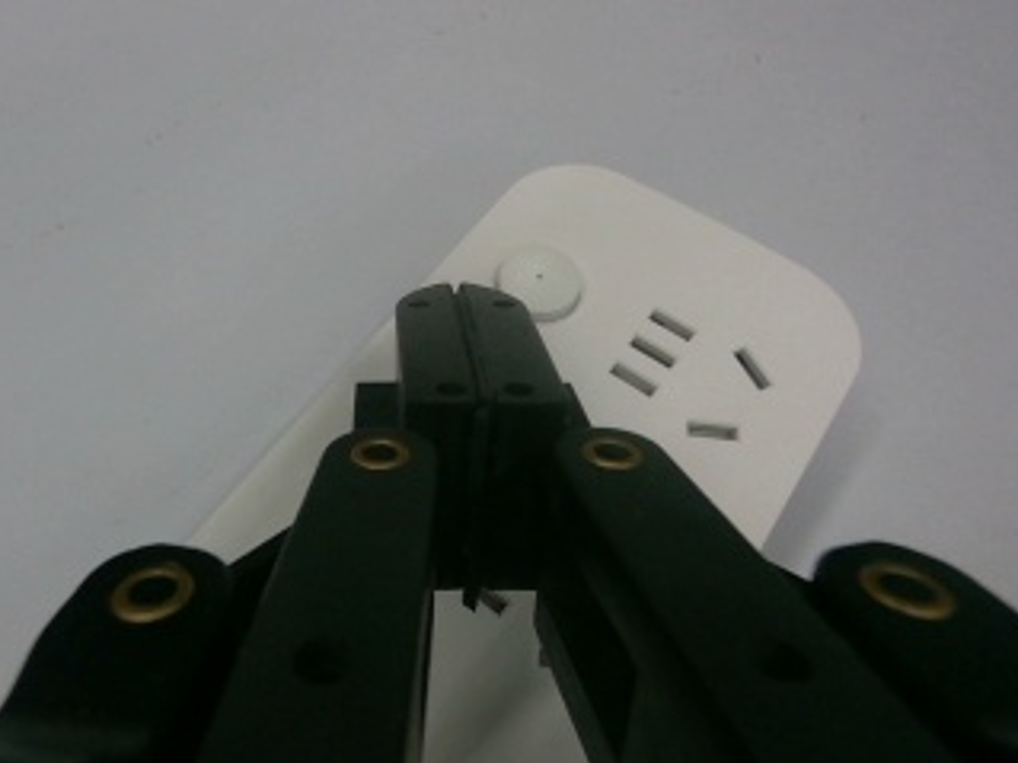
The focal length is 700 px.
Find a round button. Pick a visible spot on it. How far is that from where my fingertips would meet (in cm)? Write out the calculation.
Where the fingertips would meet: at (439, 353), depth: about 10.8 cm
Round button: at (540, 282), depth: about 12.0 cm
Forward = object depth - fingertip depth = 12.0 - 10.8 = 1.2 cm
Right of the fingertips: about 1.8 cm
Down from the fingertips: about -1.3 cm
Distance = sqrt(forward^2 + right^2 + down^2) = sqrt(1.2^2 + 1.8^2 + (-1.3)^2) = 2.5 cm
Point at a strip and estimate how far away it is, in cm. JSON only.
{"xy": [703, 397], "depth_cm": 11.1}
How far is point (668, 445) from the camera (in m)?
0.11
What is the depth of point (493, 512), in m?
0.09
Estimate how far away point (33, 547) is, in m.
0.14
